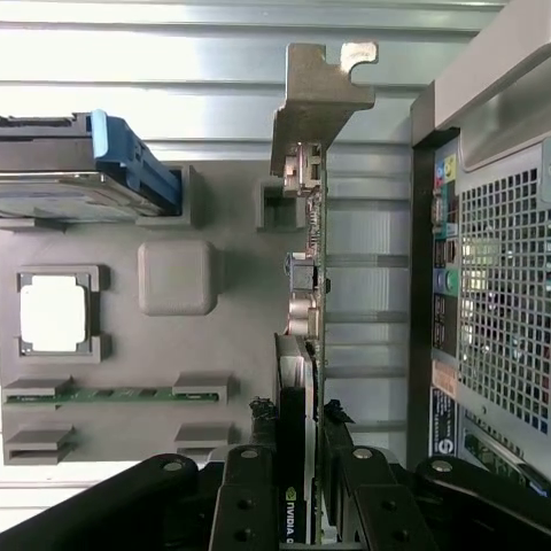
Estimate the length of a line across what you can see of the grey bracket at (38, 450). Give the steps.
Real size ~ 2.4 cm
Edges: (37, 429), (40, 464)
Apparent size = sqrt((40 - 37)**2 + (464 - 429)**2) = 35 px
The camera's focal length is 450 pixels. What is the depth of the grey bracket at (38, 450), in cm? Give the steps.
Distance = focal length * real size / apparent size = 450 * 2.4 / 35 = 30.9 cm
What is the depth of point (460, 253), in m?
0.264
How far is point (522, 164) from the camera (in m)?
0.200
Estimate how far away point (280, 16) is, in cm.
31.2
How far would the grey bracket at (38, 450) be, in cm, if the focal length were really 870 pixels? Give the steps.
Distance = focal length * real size / apparent size = 870 * 2.4 / 35 = 59.7 cm
